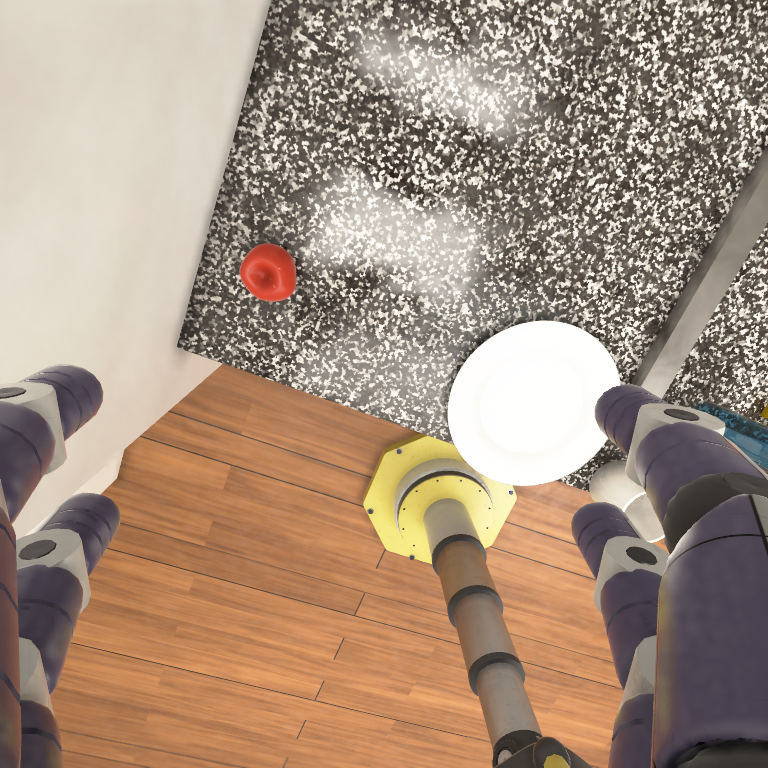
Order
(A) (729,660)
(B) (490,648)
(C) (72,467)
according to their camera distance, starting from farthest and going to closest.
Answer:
(B) (490,648) > (C) (72,467) > (A) (729,660)

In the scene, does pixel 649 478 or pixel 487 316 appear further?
pixel 487 316

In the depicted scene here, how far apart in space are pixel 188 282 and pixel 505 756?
97.4 cm

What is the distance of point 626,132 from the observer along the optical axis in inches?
22.40

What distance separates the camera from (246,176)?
561 millimetres

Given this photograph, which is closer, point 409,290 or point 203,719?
point 409,290

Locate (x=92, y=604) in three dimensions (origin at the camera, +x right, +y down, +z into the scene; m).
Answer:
(-1.205, 0.911, 1.835)

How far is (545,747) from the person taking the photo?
68.4 cm

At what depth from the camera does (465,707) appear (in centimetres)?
212.4

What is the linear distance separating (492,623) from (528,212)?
96.2cm

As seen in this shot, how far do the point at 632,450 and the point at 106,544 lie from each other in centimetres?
21.3

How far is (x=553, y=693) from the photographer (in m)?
2.127

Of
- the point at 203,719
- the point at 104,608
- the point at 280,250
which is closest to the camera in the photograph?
the point at 280,250

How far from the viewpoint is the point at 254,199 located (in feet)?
1.867

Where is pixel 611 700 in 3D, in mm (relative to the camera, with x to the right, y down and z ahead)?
(1108, 1541, 2162)

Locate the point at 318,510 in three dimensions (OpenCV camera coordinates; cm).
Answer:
(-26.0, 50.1, 176.0)

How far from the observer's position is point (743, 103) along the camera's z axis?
1.858ft

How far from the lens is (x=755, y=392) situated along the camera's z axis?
68.9 centimetres

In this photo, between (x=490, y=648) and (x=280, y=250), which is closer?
(x=280, y=250)

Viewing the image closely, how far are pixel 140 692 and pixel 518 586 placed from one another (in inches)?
68.87

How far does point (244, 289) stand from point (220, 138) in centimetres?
17.9

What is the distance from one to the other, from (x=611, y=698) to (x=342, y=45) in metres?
2.778

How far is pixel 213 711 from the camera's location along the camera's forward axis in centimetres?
204.6
